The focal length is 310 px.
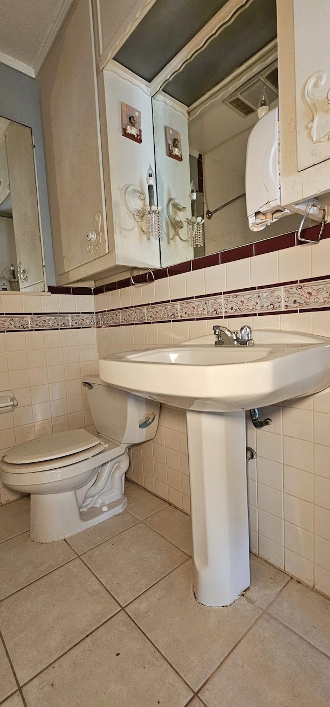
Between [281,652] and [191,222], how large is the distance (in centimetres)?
146

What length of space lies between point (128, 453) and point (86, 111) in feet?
5.15

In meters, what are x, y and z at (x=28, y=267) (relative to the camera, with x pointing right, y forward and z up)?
(-0.73, 1.65, 0.46)

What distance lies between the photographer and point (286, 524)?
1027mm

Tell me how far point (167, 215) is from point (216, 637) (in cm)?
151

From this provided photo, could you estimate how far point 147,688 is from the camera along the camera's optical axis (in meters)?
0.73

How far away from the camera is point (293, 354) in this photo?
0.65 metres

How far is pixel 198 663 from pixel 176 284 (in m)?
1.22

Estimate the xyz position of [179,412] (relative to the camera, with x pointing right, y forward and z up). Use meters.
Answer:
(0.07, 1.38, -0.27)

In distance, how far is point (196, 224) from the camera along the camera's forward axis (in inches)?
51.7

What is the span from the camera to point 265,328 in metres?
1.02

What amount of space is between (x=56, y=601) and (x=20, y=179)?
187 centimetres

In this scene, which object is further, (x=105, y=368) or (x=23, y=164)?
(x=23, y=164)

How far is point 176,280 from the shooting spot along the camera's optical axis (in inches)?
51.9

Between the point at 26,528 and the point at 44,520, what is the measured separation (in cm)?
20

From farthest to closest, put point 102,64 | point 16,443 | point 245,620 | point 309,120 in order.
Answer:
point 16,443, point 102,64, point 245,620, point 309,120

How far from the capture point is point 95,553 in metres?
1.20

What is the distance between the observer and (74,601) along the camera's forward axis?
3.24ft

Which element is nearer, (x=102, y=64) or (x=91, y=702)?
(x=91, y=702)

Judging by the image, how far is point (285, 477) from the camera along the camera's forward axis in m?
1.02

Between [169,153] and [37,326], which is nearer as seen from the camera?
[169,153]

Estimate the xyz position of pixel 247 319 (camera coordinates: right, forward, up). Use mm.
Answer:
(286, 1067, 117)

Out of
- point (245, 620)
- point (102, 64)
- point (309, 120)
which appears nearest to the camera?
point (309, 120)
